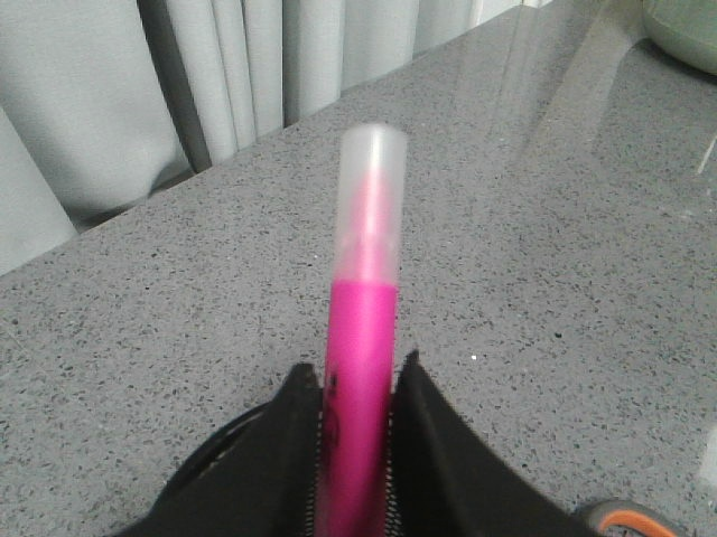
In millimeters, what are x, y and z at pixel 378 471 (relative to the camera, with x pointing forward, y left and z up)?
(100, -3, -41)

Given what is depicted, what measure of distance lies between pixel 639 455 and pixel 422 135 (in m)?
0.278

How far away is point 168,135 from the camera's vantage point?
0.393 meters

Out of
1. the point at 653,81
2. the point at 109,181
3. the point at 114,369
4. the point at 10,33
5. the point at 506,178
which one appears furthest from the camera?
the point at 653,81

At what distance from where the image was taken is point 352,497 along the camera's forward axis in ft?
0.322

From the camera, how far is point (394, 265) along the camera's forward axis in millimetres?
110

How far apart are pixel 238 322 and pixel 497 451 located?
139 mm

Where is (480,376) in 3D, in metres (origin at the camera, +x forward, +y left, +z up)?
(0.269, -0.059, -0.063)

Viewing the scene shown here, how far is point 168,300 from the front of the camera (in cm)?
29.2

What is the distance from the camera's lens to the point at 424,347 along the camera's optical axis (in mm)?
280

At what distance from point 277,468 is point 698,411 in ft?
0.848

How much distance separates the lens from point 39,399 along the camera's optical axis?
0.243m

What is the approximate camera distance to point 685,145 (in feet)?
1.487

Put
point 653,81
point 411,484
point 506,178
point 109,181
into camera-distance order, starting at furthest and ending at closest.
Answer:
point 653,81, point 506,178, point 109,181, point 411,484

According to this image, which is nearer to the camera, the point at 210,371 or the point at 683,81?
the point at 210,371

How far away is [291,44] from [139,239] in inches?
8.84

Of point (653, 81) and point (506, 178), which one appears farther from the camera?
point (653, 81)

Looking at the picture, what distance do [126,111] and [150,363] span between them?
177mm

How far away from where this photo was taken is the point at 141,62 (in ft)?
1.127

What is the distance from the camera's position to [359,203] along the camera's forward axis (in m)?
0.108

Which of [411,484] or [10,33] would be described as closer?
[411,484]

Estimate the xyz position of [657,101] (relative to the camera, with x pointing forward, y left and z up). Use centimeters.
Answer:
(51.3, -27.4, 13.4)

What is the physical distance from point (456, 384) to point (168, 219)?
0.198 metres
